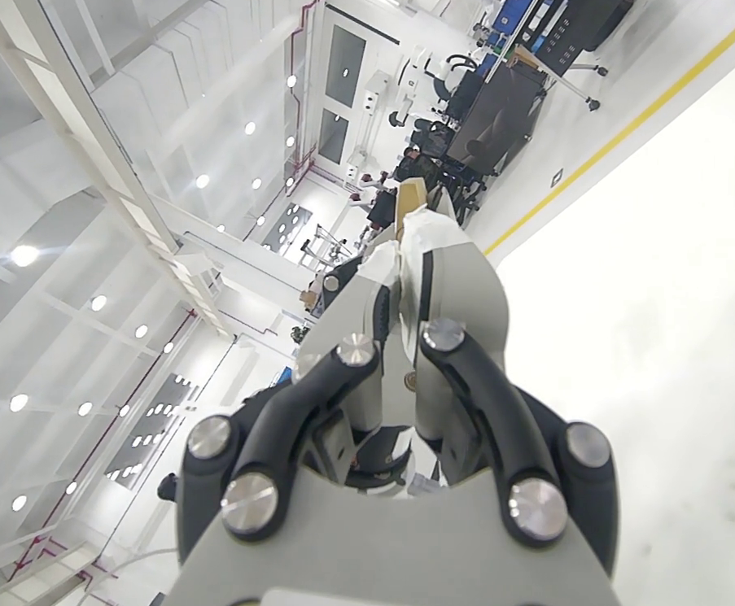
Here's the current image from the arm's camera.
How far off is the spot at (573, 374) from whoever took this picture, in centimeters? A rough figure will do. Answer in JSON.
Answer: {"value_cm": 42}
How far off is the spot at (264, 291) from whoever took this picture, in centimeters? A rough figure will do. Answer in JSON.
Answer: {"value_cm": 526}
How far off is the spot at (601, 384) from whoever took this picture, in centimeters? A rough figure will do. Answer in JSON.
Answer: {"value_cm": 37}
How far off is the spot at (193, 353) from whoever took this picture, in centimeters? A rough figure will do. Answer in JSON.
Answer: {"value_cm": 759}
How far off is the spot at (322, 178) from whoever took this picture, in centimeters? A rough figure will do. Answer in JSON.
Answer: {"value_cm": 775}
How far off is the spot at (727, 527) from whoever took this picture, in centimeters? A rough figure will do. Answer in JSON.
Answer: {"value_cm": 23}
